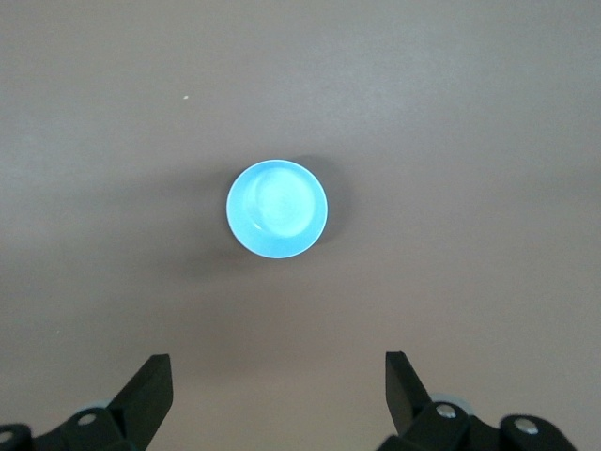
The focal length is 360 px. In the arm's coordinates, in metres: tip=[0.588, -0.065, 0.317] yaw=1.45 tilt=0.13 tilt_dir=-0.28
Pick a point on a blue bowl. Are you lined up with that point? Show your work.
Blue bowl: at (276, 209)
Where the gripper would land: (297, 212)
Gap right in the picture ≈ -0.028 m
Gap up in the picture ≈ 0.004 m
Picture right, in the arm's axes = (cos(yaw), sin(yaw)) = (cos(1.45), sin(1.45)) = (0.121, 0.993)
Picture up, in the arm's axes = (-sin(yaw), cos(yaw)) = (-0.993, 0.121)
Move = gap right × picture right + gap up × picture up = -0.028 × (0.121, 0.993) + 0.004 × (-0.993, 0.121) = (-0.007, -0.027) m
Target = tip + move = (0.588, -0.065) + (-0.007, -0.027) = (0.581, -0.092) m
Length of the move = √((-0.007)² + (-0.027)²) = 0.028 m
Lined up (within 0.02 m)? 0.028 ≥ 0.02, so no
